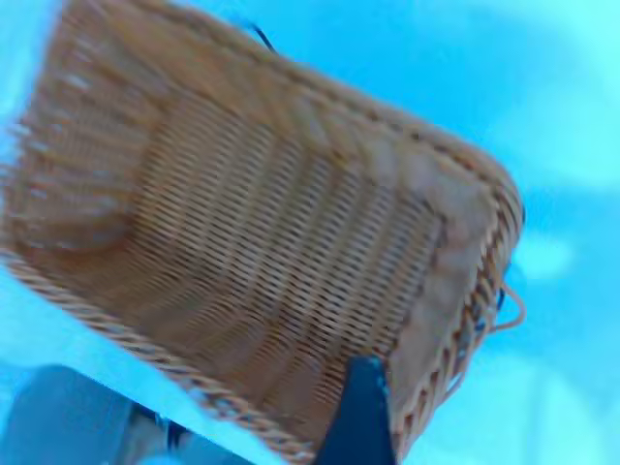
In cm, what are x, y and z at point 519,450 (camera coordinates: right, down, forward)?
(15.5, 15.4, 42.9)

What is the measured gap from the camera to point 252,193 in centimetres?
44.4

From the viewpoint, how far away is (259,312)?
17.45 inches

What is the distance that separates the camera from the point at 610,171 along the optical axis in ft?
1.31

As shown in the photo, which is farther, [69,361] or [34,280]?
[69,361]

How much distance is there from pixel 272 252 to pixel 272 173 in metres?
0.06

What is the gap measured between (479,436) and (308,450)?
166 mm

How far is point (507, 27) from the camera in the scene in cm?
40.5

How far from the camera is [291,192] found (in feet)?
1.42

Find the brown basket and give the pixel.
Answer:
(262,242)

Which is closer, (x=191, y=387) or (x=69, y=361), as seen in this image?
(x=191, y=387)

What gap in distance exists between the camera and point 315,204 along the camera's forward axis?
428 mm

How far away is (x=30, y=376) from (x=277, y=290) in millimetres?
288

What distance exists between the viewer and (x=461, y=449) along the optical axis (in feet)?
1.45

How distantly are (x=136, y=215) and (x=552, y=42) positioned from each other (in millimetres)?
332

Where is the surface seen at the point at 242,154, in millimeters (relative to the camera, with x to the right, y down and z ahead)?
(-47, -63, 444)

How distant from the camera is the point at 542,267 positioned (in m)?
0.41
